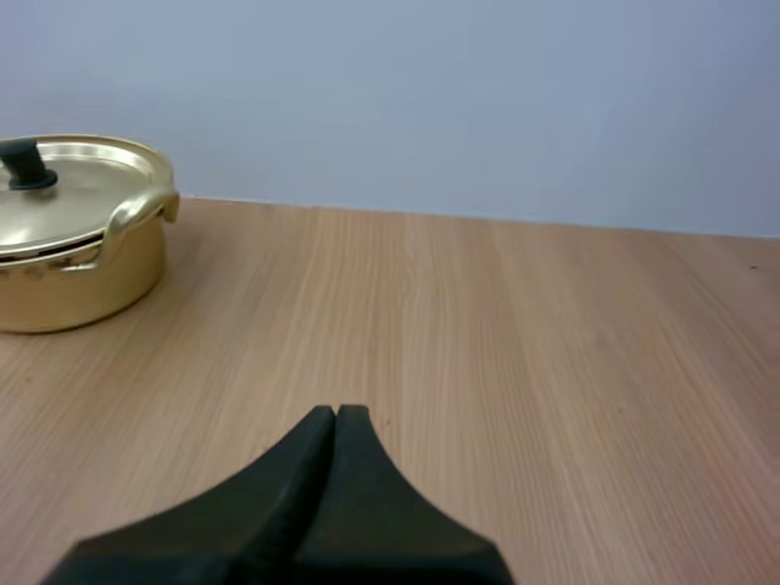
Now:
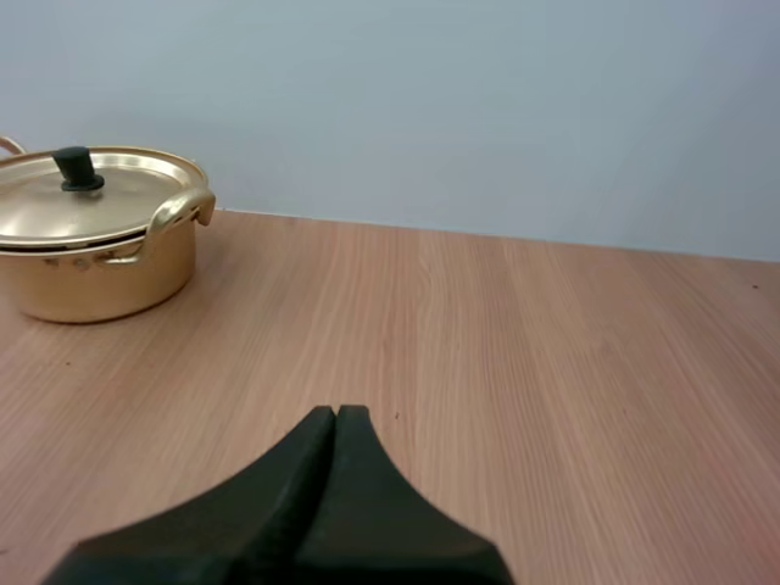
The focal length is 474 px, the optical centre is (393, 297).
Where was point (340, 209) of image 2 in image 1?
[320, 194]
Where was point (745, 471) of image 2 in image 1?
[744, 472]
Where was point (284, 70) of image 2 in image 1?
[252, 45]
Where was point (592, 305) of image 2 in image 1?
[586, 293]
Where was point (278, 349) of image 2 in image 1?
[255, 354]
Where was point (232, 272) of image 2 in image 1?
[205, 268]
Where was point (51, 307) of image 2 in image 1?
[6, 319]
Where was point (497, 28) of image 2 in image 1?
out of view
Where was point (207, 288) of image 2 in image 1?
[179, 287]
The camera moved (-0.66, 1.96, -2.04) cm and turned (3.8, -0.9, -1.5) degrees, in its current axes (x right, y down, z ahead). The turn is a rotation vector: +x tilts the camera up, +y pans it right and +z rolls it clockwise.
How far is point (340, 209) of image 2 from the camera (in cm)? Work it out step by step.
Same point in image 1: (320, 194)
Lens distortion: small
With the camera's turn undone = (320, 194) rotated by (-3.8, 0.9, 1.5) degrees = (331, 225)
Shift in y = 225 - 209 = 16 px
Pixels from centre = 225 - 297 = -72 px
Depth = (focal length * move down - pixels from centre * move ahead) / shift = (474 * 1.96 - (-72) * (-2.04)) / 16 = (929.04 - 146.88) / 16 = 782.16 / 16 = 48.9 cm
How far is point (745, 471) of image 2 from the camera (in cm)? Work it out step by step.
Same point in image 1: (744, 472)
Lens distortion: small
With the camera's turn undone = (744, 472) rotated by (-3.8, 0.9, 1.5) degrees = (761, 521)
Shift in y = 521 - 471 = 50 px
Pixels from centre = 521 - 297 = 224 px
Depth = (focal length * move down - pixels from centre * move ahead) / shift = (474 * 1.96 - 224 * (-2.04)) / 50 = (929.04 - (-456.96)) / 50 = 1386 / 50 = 27.7 cm
